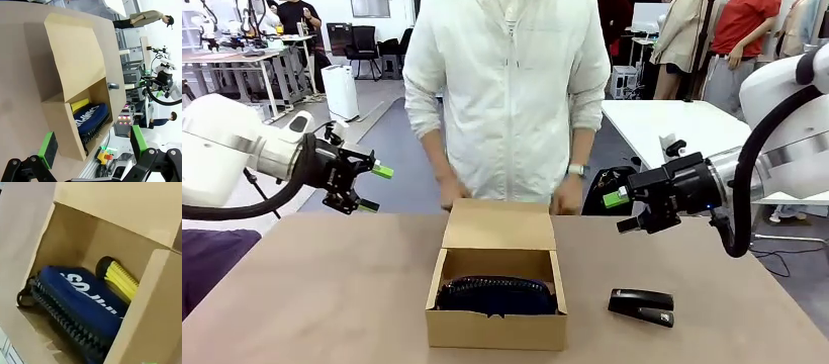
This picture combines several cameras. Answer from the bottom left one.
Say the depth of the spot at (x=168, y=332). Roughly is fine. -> ~325mm
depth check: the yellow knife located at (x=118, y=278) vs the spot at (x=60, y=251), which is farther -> The spot at (x=60, y=251)
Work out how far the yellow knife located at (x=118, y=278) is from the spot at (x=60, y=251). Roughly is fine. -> ~115mm
